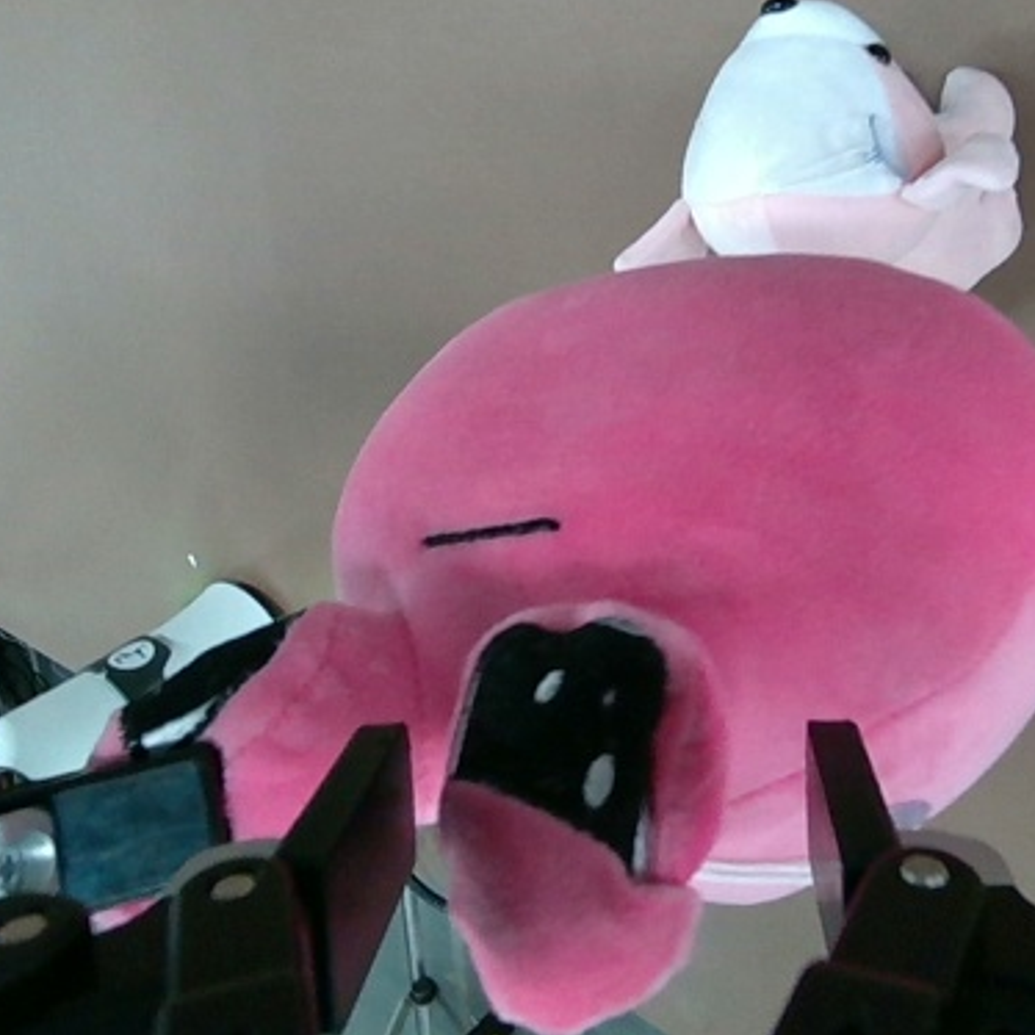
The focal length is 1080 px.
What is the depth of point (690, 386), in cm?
20.4
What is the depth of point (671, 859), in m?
0.156
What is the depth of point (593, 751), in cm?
15.3
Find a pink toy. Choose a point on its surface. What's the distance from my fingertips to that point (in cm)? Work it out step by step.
Where the fingertips would meet: pixel (605, 768), depth ~ 16.4 cm
Pink toy: pixel (679, 513), depth ~ 19.5 cm
Forward = object depth - fingertip depth = 19.5 - 16.4 = 3.1 cm
Right of the fingertips ~ 1.1 cm
Down from the fingertips ~ -3.5 cm
Straight-line distance = sqrt(forward**2 + right**2 + down**2) = sqrt(3.1**2 + 1.1**2 + (-3.5)**2) = 4.8 cm
